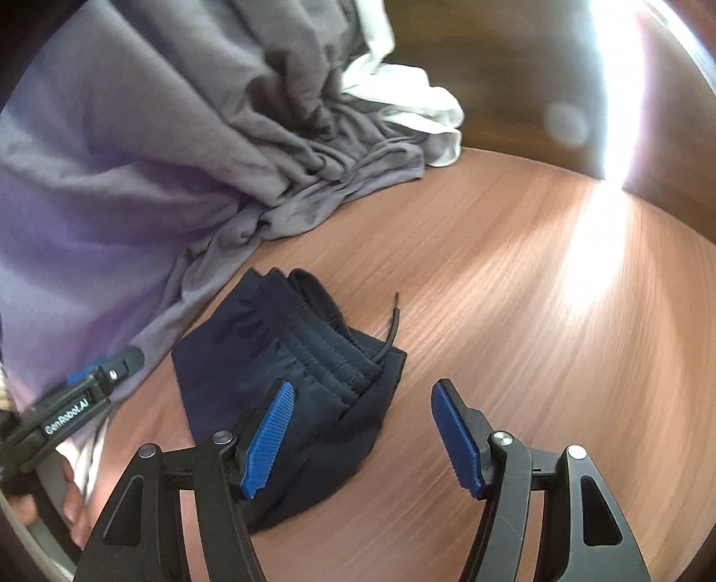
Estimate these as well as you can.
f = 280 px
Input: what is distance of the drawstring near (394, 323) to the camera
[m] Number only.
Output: 0.208
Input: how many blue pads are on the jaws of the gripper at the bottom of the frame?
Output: two
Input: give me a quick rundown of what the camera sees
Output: A folded dark navy garment with an elastic waistband and a drawstring lies on a brown wood-grain surface, with a gripper's open jaws in front of it. A big heap of grey fabric with a white edge fills the upper left. Part of another gripper device and someone's fingers show at the left edge.
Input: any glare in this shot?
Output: yes, a bright reflection at the upper right
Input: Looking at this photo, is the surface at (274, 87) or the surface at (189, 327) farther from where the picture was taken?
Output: surface at (189, 327)
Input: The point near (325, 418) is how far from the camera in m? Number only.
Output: 0.158
